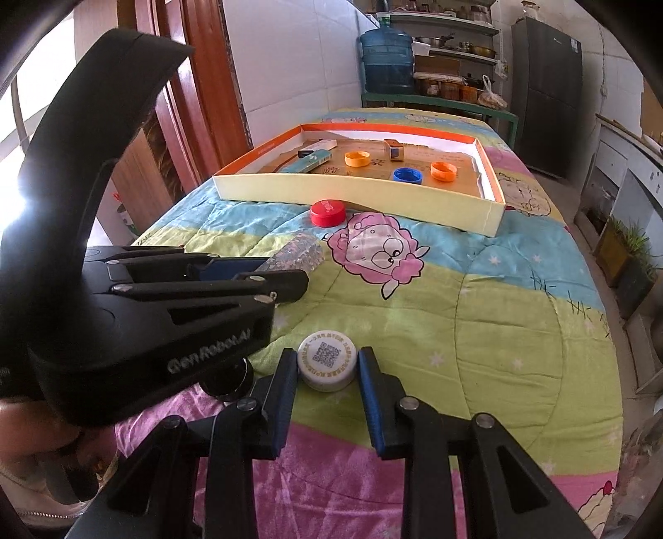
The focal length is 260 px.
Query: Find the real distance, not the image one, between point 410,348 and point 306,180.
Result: 16.9 cm.
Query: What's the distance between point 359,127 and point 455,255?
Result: 30.4 cm.
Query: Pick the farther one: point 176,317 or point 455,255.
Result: Point 455,255.
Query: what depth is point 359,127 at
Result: 35.3 cm.
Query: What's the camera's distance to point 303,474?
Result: 9.1 cm.
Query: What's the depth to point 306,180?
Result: 21.4 cm.
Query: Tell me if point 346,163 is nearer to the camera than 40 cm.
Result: Yes.
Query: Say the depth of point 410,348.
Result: 12.8 cm.
